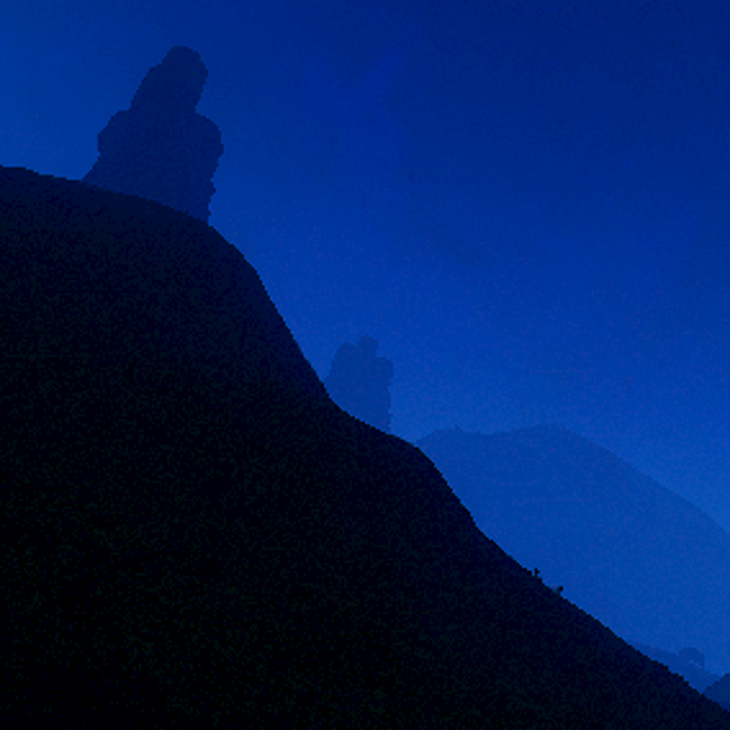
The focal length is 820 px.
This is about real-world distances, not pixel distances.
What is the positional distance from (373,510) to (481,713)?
7.62 m

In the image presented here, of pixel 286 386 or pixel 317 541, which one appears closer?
pixel 317 541

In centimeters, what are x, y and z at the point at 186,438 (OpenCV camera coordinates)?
(-500, 187, 2444)

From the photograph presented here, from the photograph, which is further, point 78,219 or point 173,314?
point 78,219

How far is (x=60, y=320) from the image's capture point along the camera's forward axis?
95.9ft

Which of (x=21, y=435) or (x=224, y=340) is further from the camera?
(x=224, y=340)

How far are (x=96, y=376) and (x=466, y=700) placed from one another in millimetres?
14212

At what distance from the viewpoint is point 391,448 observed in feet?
108

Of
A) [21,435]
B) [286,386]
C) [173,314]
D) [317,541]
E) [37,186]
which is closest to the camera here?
[21,435]

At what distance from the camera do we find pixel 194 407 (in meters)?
26.8

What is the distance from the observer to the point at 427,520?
104 feet

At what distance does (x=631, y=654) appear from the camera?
36858 millimetres

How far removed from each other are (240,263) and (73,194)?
993 cm

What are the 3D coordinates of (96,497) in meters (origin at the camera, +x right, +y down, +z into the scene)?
(-6.10, 2.84, 20.16)

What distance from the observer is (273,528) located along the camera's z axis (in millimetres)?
23022

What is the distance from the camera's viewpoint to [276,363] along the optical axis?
4140 centimetres

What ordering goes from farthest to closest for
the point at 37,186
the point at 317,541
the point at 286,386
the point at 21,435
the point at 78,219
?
the point at 37,186
the point at 78,219
the point at 286,386
the point at 317,541
the point at 21,435

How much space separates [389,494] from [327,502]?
469 cm

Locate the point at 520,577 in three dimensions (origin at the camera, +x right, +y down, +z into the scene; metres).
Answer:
(6.37, 8.27, 34.72)

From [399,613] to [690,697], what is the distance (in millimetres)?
17983

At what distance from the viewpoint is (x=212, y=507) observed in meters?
22.3

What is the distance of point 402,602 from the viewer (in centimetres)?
2507

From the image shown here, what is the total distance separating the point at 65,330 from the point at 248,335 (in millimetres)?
13618
